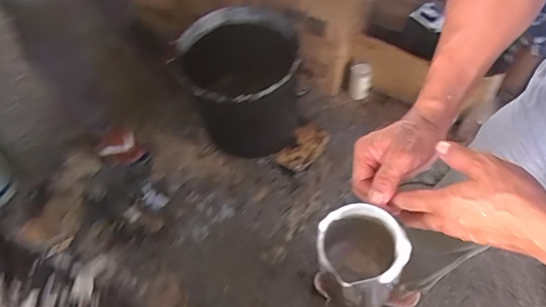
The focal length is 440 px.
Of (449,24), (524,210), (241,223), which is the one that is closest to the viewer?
(524,210)

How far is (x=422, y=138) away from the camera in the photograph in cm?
46.4

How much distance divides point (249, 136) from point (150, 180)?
338 millimetres

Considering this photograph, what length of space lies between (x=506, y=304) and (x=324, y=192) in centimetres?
55.7

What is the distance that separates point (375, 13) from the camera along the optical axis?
1433mm

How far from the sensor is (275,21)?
4.260 ft

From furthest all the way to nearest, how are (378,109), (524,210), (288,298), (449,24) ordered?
(378,109) → (288,298) → (449,24) → (524,210)

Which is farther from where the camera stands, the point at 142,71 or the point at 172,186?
the point at 142,71

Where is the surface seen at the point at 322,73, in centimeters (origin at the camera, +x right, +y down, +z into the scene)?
(16.8, -26.5, 146.3)

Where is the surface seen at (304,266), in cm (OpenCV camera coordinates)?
(8.6, 30.8, 120.3)

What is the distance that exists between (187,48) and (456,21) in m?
0.929

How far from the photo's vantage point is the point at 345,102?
1.496 m

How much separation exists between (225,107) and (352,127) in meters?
0.438

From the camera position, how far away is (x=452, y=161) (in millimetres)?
425

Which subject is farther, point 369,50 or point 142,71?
point 142,71

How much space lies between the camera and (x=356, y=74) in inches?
55.47

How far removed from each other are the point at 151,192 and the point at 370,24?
0.883 metres

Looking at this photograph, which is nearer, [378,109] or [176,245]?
[176,245]

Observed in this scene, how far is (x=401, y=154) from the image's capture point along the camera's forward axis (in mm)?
454

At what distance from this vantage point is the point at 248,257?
1.227 m

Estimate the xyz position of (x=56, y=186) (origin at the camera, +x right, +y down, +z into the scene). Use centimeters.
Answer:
(-65.9, 10.2, 136.7)

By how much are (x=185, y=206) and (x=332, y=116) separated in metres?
0.551

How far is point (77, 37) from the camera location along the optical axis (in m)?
1.288
